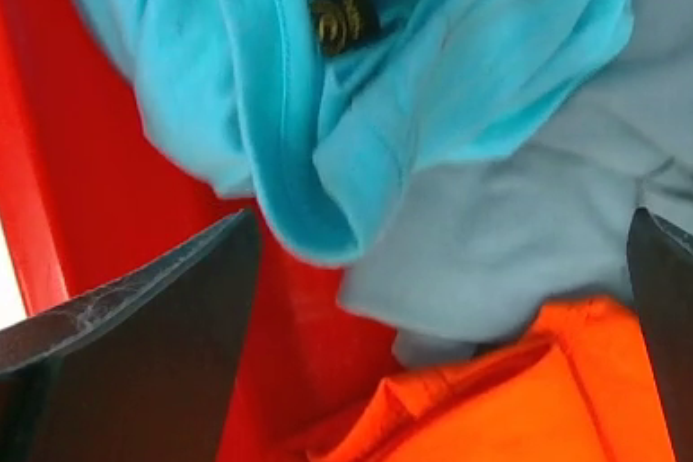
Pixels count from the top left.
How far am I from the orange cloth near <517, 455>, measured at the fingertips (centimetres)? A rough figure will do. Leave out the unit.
11
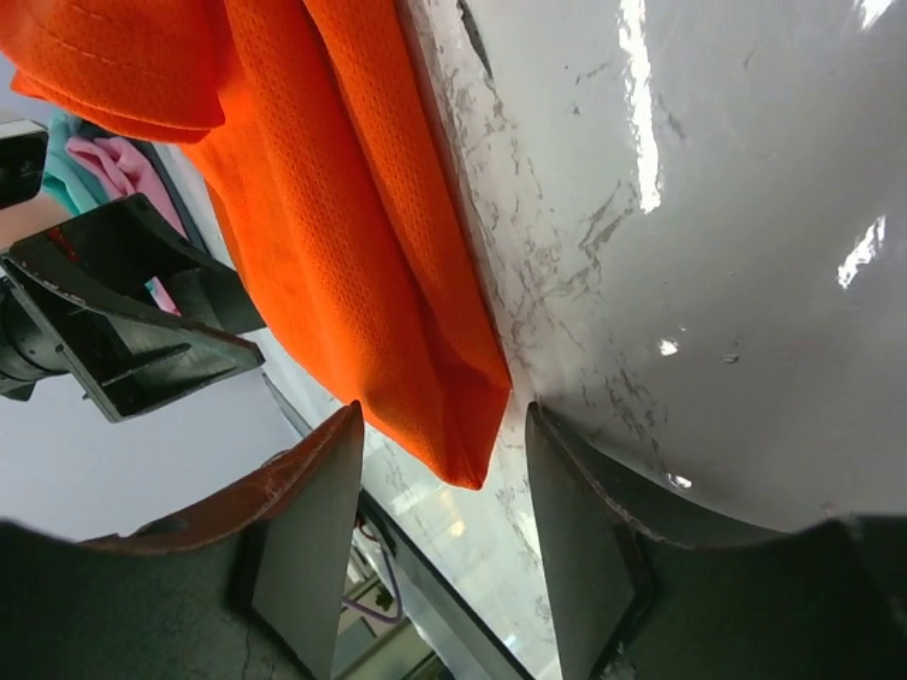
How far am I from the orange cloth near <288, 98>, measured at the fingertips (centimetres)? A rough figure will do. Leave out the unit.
9
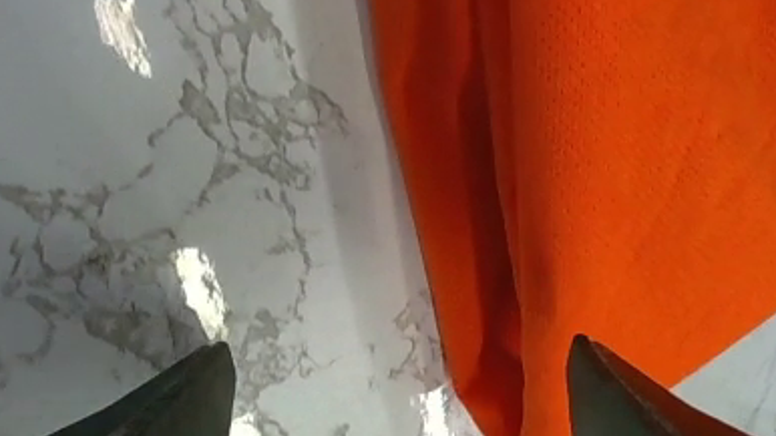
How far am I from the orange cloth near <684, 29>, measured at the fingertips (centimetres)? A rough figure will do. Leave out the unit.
8
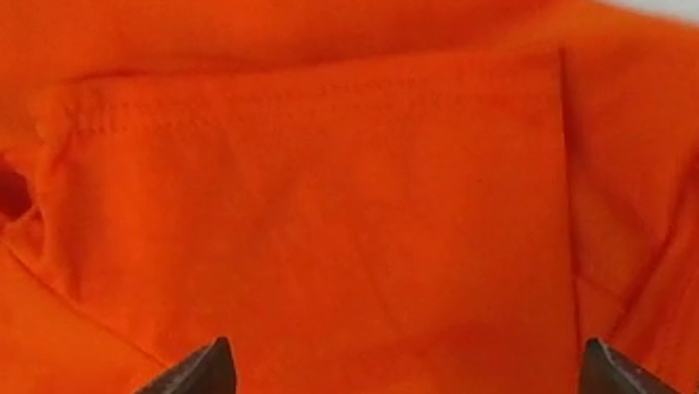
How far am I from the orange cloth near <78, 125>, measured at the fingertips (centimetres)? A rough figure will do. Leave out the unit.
14
